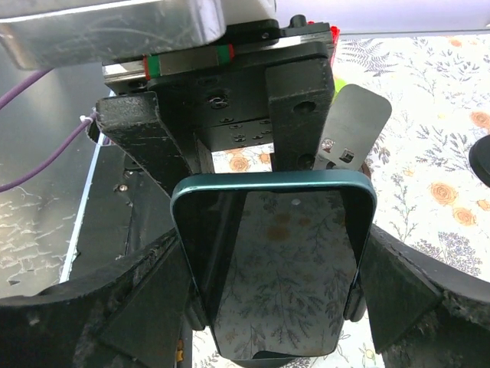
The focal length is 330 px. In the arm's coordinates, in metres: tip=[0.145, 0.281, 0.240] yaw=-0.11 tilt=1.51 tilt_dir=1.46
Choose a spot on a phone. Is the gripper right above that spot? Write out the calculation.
Phone: at (274, 226)
Spot straight below the gripper: (274, 228)
Offset right in the picture ~ 0.000 m
Offset up in the picture ~ -0.014 m
Picture right, in the arm's axes = (cos(yaw), sin(yaw)) = (cos(-0.11), sin(-0.11)) = (0.994, -0.110)
Picture up, in the arm's axes = (-sin(yaw), cos(yaw)) = (0.110, 0.994)
Move = offset right * picture right + offset up * picture up = 0.000 * (0.994, -0.110) + (-0.014) * (0.110, 0.994) = (-0.002, -0.014) m
New position = tip + move = (0.145, 0.281) + (-0.002, -0.014) = (0.143, 0.267) m
Length of the move = sqrt((-0.002)**2 + (-0.014)**2) = 0.014 m
Lined up (within 0.02 m)? 0.014 < 0.02, so yes
